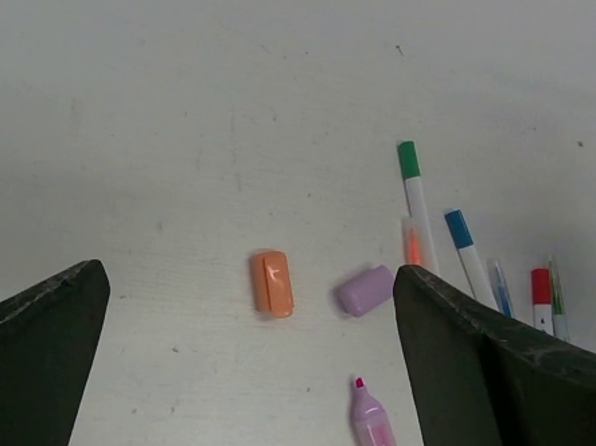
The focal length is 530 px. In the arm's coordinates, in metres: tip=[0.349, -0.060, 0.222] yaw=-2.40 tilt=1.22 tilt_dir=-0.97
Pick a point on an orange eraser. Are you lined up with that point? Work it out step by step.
Orange eraser: pixel (272, 284)
Going straight down, the gripper lands at: (146, 334)
Error right in the picture ≈ 0.078 m
Error up in the picture ≈ 0.035 m
Picture right, in the arm's axes = (cos(yaw), sin(yaw)) = (cos(-2.40), sin(-2.40)) = (-0.737, -0.675)
Picture up, in the arm's axes = (-sin(yaw), cos(yaw)) = (0.675, -0.737)
Move = error right × picture right + error up × picture up = 0.078 × (-0.737, -0.675) + 0.035 × (0.675, -0.737) = (-0.034, -0.078) m
New position = tip + move = (0.349, -0.060) + (-0.034, -0.078) = (0.315, -0.138) m
Distance to move = √((-0.034)² + (-0.078)²) = 0.085 m
Lined up (within 0.02 m)? 0.085 ≥ 0.02, so no
